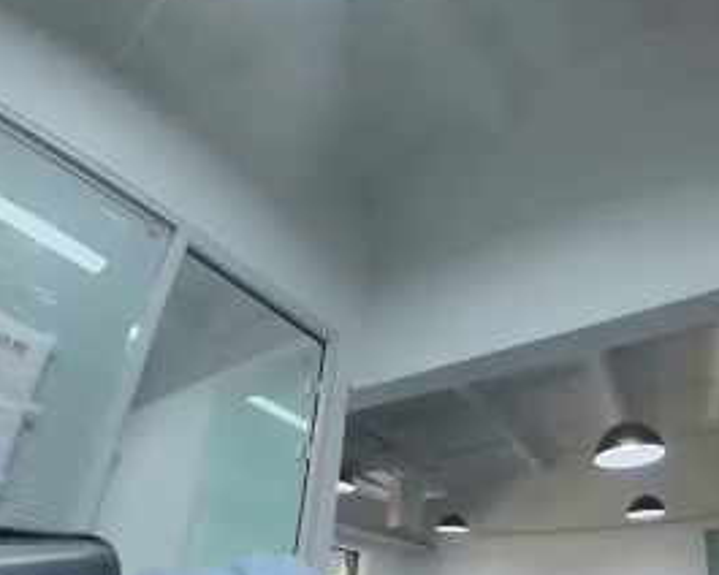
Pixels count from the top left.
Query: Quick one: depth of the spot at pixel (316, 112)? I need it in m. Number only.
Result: 2.47
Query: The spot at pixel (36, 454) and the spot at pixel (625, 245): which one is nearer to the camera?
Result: spot at pixel (36, 454)
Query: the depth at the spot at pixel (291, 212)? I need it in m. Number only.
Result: 2.13
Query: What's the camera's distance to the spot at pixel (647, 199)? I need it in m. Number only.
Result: 1.61
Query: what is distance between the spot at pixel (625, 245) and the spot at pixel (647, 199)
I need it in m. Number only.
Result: 0.25
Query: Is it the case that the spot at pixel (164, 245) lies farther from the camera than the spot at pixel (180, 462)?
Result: yes
